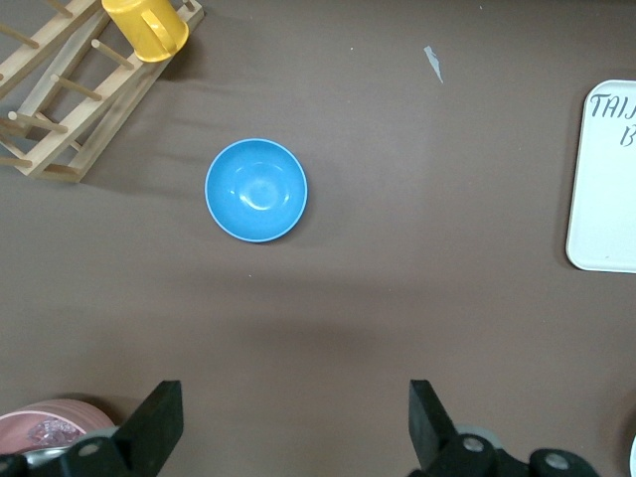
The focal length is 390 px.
Q1. side-to-side offset of the blue bowl seen at column 254, row 181 from fingertips
(Unit: centimeters) Number only. Positive means left.
A1. 8.3

Q2. Which vertical adjustment, up or down in the camera picture, aims the jaws straight at the blue bowl seen at column 254, row 181?
A2. up

Q3. Distance the end effector must still advance to come level with the blue bowl seen at column 254, row 181? (Unit: centimeters) Number only.
A3. 38.8

